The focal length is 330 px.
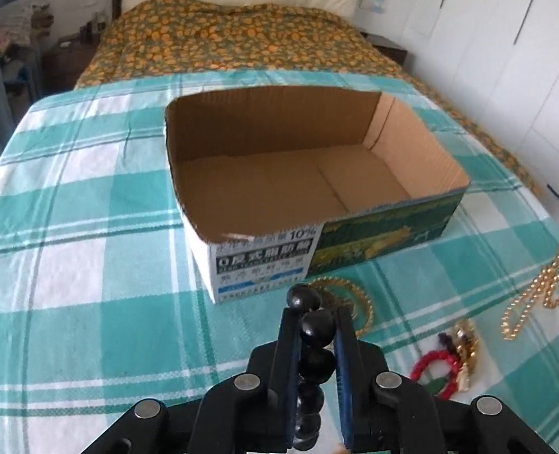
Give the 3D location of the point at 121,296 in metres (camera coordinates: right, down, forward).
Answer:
(-0.141, 0.060, 0.262)

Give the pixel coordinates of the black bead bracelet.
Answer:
(315, 363)

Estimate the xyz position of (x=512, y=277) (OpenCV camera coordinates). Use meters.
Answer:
(0.291, 0.062, 0.331)

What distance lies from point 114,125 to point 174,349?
366 mm

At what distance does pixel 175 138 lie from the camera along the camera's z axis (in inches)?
13.85

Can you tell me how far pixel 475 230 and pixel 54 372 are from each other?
496mm

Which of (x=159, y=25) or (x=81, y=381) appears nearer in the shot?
(x=81, y=381)

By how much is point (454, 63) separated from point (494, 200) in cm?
221.5

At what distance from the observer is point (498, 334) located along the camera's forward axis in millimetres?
274

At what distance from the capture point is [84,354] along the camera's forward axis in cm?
21.9

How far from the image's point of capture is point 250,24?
5.630ft

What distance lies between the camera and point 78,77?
174.3 cm

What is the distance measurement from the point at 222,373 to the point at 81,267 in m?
0.171

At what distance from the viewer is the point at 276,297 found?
284 millimetres

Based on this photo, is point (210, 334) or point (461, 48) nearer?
point (210, 334)

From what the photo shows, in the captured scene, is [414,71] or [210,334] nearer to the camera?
[210,334]

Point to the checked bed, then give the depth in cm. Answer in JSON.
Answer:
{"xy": [63, 287], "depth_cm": 25.5}

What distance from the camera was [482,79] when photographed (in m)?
1.809

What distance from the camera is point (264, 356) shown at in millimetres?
89
